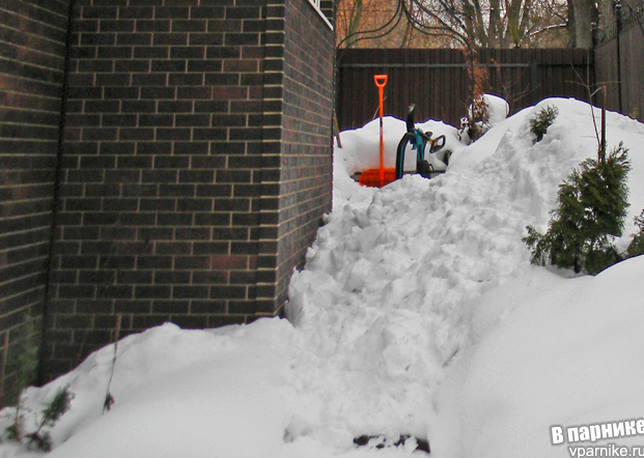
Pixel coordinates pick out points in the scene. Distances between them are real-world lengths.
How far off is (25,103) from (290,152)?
1.92 metres

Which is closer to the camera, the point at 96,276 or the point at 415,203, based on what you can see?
the point at 96,276

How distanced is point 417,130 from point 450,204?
11.8ft

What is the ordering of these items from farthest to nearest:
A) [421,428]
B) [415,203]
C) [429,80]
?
[429,80]
[415,203]
[421,428]

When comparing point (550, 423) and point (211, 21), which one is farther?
point (211, 21)

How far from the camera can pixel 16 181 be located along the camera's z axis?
3.70 meters

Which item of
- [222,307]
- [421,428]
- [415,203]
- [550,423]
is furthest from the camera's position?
[415,203]

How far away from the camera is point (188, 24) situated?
4.23 m

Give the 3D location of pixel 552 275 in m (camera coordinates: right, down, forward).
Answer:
(1.53, 0.31, 3.73)

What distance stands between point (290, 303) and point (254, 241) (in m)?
0.67

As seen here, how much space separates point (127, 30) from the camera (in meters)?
4.23

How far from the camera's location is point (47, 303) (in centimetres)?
416

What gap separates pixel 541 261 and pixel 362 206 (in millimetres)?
2839

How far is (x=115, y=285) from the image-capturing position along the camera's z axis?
4205 millimetres

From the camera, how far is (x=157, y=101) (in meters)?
4.22

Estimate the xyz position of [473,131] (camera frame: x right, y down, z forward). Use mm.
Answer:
(2643, -1710, 9807)

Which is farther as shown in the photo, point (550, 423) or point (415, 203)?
point (415, 203)

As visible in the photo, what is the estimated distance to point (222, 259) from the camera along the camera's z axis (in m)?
4.20

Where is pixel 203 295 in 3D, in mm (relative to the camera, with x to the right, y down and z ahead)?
(-881, 499, 4193)

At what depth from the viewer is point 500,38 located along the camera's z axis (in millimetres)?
18904

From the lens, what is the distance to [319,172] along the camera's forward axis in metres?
5.96

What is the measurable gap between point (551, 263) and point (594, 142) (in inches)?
76.3

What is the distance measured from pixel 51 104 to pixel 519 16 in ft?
60.0
